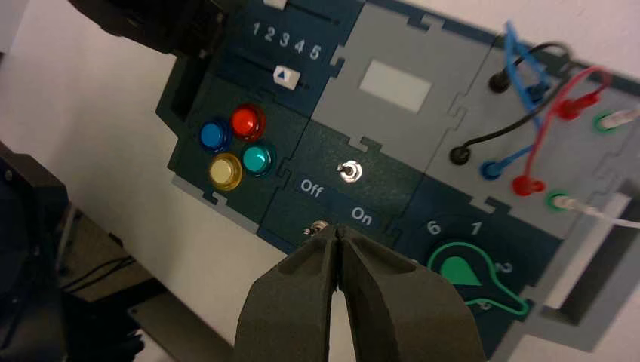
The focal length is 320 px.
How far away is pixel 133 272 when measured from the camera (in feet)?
1.94

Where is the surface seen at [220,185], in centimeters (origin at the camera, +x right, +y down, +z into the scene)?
(-8.3, 0.3, 28.2)

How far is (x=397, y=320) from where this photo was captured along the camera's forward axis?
0.227 feet

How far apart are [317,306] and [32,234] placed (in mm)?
380

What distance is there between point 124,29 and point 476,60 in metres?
0.24

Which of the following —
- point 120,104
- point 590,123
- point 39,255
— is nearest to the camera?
point 590,123

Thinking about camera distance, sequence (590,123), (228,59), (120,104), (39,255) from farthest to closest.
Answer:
1. (120,104)
2. (39,255)
3. (228,59)
4. (590,123)

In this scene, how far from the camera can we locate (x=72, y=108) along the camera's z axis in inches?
18.05

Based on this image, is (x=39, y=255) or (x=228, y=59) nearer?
(x=228, y=59)

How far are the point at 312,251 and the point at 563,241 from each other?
196 mm

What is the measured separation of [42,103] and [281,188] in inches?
17.72

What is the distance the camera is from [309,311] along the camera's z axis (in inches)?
2.79

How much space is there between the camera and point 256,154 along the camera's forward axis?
26.6cm

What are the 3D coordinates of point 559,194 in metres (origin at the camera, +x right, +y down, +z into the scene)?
(0.160, 0.008, 0.209)

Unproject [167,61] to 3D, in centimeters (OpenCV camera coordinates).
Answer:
(-18.9, -15.5, 40.7)

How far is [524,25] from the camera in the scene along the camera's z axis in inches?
11.44

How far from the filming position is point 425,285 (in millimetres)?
79

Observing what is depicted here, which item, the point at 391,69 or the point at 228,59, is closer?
the point at 391,69

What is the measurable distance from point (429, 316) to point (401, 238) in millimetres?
176

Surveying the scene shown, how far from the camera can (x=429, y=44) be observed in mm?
235

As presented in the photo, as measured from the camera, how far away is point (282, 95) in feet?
0.88

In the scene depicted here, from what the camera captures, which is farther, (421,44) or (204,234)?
(204,234)

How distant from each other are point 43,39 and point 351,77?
0.50m
